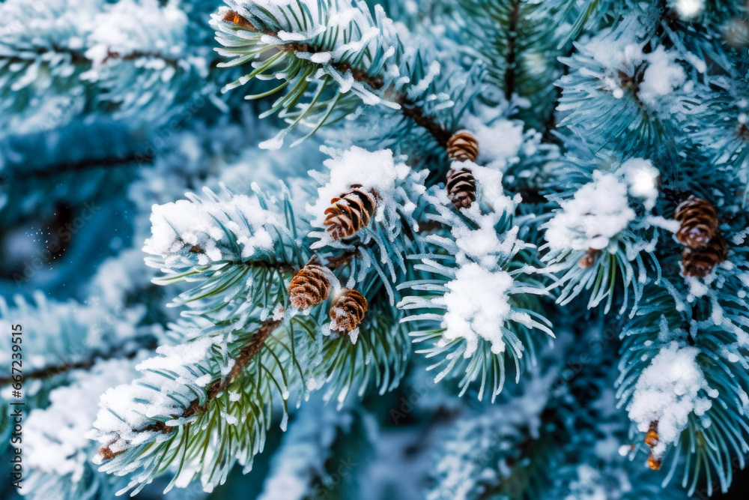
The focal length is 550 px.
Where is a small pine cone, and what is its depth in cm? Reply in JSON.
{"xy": [350, 212], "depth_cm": 27.2}
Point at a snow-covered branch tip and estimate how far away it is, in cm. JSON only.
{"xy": [213, 385], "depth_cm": 29.7}
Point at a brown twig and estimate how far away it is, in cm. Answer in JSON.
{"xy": [356, 73], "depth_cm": 29.5}
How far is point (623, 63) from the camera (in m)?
0.286
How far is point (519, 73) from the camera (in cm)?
38.3
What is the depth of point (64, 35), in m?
0.413
